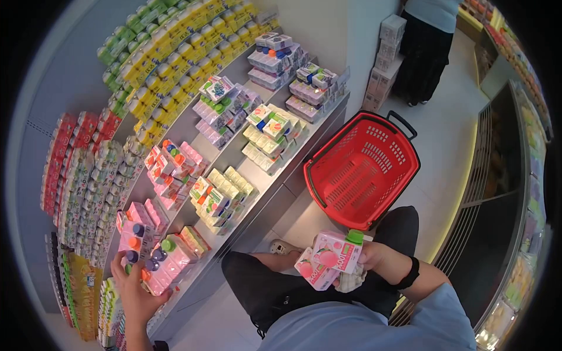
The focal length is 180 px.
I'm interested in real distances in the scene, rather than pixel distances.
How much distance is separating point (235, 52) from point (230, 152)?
0.370 metres

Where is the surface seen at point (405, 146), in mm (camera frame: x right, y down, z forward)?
(558, -135, 668)

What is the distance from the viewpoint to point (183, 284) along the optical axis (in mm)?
590

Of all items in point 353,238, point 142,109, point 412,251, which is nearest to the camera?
point 353,238

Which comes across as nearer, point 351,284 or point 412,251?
point 351,284

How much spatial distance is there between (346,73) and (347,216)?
2.394ft

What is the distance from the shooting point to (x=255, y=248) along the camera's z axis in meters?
1.016

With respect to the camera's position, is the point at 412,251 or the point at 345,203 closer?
the point at 412,251

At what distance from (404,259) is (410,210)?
0.328 meters

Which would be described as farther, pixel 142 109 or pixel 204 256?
pixel 204 256

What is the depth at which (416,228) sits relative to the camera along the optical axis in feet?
1.578

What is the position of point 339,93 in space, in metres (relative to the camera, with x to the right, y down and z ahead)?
(0.236, -0.339, 0.663)

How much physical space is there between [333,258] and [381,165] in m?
0.899

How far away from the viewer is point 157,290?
25.0 centimetres

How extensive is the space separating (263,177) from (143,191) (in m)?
0.484

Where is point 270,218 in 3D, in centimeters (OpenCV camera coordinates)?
(-6.2, 24.4, 101.2)

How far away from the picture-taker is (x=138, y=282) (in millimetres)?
232

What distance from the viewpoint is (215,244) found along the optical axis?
2.004 feet

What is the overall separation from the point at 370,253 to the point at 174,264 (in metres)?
0.360

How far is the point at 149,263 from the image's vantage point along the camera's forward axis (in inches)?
10.33

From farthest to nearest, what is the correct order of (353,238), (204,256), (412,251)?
(204,256) > (412,251) > (353,238)

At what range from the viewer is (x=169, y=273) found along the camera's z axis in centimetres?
27.4

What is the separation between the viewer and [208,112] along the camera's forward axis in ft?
1.641
